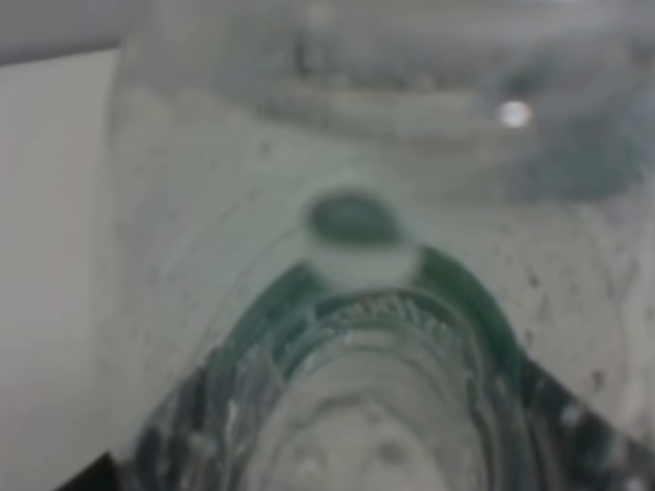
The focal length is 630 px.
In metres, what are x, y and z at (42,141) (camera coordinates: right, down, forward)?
(-0.143, -0.052, 0.324)

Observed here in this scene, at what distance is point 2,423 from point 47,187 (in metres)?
0.12

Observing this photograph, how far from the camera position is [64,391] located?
221 millimetres

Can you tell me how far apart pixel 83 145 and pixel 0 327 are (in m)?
0.11

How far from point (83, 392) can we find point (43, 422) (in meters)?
0.01

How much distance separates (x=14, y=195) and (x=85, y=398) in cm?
12.5

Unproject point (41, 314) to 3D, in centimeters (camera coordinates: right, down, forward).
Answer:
(-11.0, 2.7, 24.6)

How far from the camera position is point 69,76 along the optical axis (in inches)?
14.22

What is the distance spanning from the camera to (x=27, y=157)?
1.036ft

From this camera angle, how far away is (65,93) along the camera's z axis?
351mm

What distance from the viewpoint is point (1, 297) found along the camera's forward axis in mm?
253

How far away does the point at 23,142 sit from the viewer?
0.32m

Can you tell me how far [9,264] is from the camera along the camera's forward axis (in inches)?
10.49

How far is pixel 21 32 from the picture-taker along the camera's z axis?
15.79 inches

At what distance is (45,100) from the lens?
1.143 ft

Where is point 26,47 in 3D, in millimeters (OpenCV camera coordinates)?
(-188, -124, 402)
